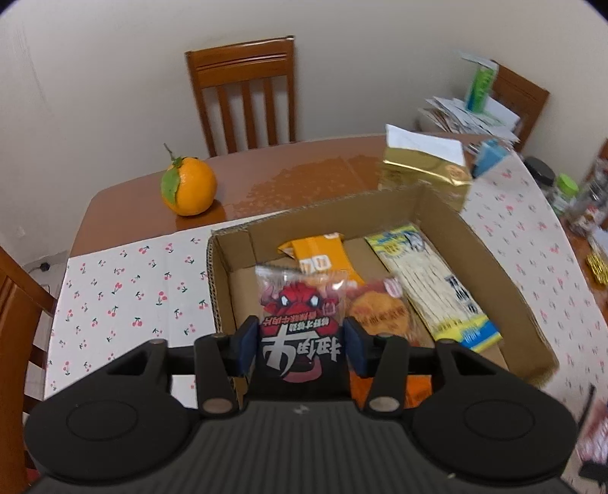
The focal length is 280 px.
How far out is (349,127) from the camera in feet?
3.78

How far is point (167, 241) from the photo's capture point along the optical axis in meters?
0.34

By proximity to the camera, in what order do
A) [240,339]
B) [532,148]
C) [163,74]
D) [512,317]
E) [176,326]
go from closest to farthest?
1. [240,339]
2. [512,317]
3. [176,326]
4. [163,74]
5. [532,148]

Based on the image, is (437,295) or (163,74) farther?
(163,74)

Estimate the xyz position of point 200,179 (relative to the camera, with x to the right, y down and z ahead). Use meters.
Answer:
(-0.129, -0.097, 0.338)

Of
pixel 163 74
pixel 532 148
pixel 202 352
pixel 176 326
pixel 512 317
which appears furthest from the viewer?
pixel 532 148

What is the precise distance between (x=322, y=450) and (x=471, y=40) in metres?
1.52

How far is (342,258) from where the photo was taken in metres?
0.27

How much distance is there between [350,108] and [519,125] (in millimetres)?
792

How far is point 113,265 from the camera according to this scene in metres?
0.32

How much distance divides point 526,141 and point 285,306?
1.38 metres

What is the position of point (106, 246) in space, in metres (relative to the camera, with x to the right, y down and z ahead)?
(-0.283, -0.014, 0.342)

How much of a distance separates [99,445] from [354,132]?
1.32m

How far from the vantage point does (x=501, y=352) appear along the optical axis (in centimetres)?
22.0

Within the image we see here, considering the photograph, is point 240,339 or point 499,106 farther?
point 499,106

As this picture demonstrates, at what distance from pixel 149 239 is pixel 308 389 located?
317 millimetres

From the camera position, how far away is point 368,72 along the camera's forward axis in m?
0.96

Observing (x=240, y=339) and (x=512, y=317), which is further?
(x=512, y=317)

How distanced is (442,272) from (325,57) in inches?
38.89

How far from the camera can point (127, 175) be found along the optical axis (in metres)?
1.03

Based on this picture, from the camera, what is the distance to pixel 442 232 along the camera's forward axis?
288mm

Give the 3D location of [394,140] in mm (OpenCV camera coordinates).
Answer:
(140, -172, 382)

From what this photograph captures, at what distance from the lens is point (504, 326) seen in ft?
0.70
